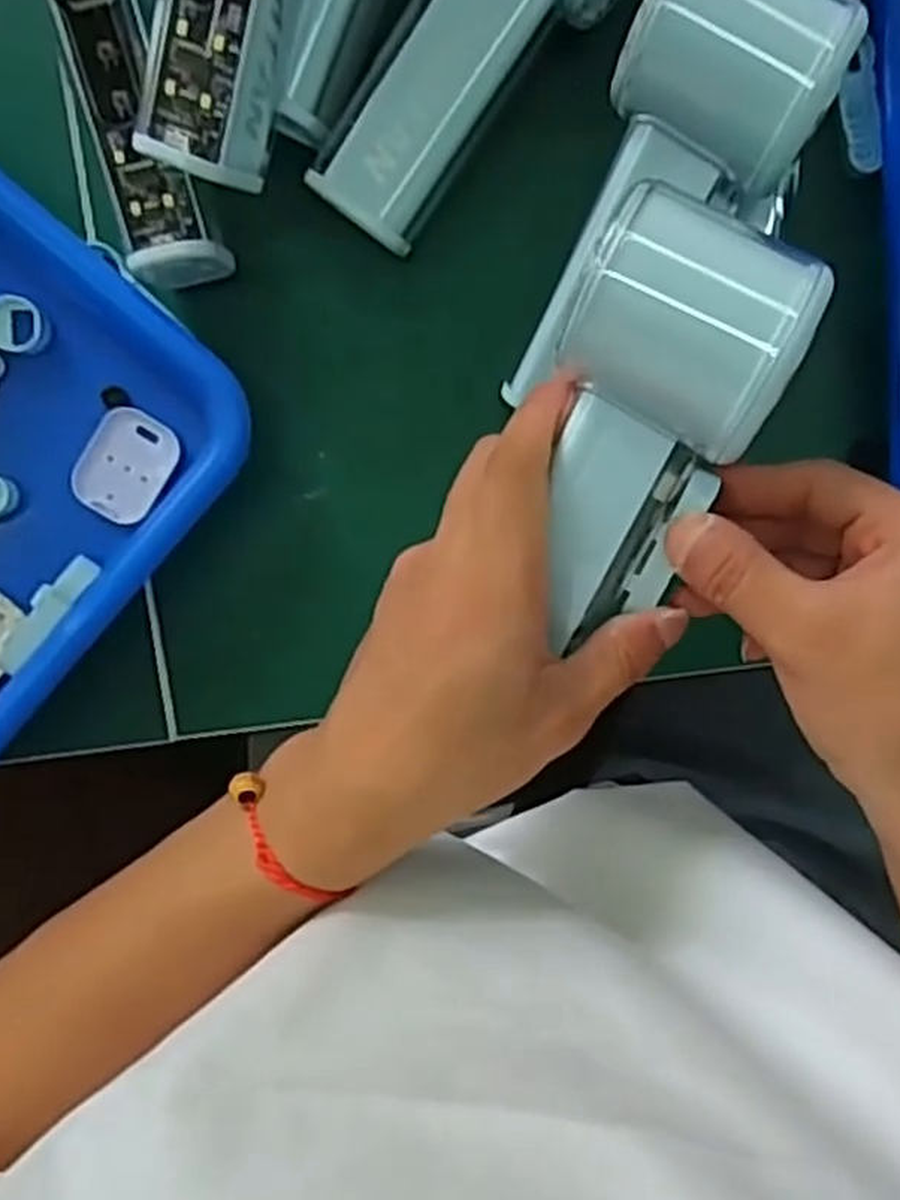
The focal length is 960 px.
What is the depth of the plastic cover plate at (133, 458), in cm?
35.4
